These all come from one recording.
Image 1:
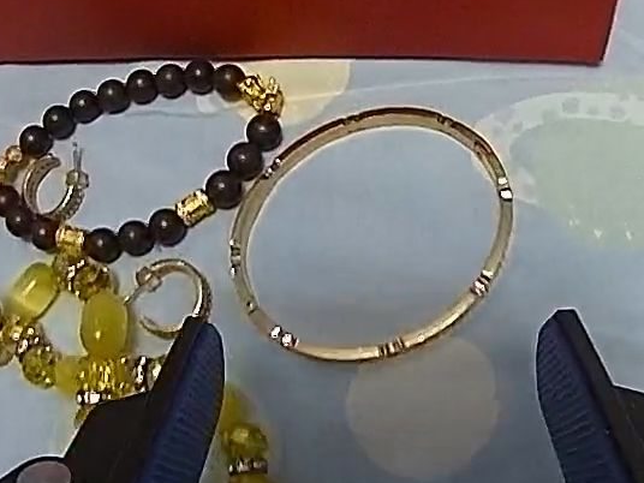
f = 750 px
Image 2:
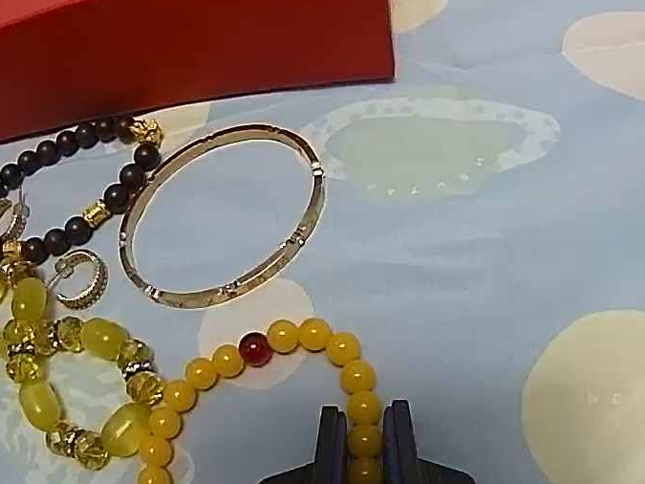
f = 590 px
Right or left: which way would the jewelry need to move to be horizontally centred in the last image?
Right.

